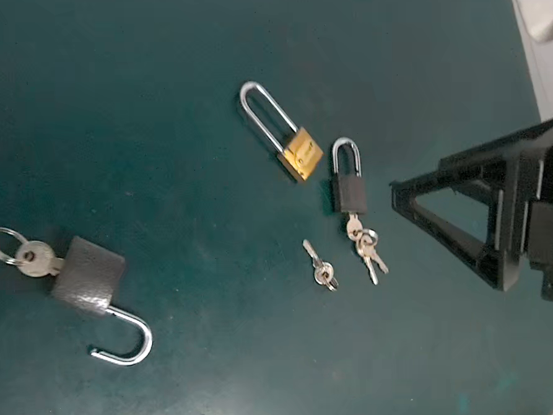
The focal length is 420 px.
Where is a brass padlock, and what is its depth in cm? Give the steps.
Pixel: (300, 155)
Edge pixels: (242, 85), (313, 170)
Size in the image = sqrt((313 - 242)^2 + (170 - 85)^2) = 111 px
True size ≈ 7.6 cm
Distance from the camera = focal length * true size / size in the image = 420 * 7.6 / 111 = 28.8 cm
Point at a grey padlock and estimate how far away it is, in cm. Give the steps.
Pixel: (349, 196)
Edge pixels: (344, 137), (351, 213)
Size in the image = sqrt((351 - 344)^2 + (213 - 137)^2) = 76 px
True size ≈ 6.4 cm
Distance from the camera = focal length * true size / size in the image = 420 * 6.4 / 76 = 35.4 cm
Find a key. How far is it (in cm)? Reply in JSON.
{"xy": [324, 273], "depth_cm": 31.3}
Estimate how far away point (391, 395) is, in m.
0.337
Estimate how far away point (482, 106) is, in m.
0.473
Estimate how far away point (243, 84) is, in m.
0.296
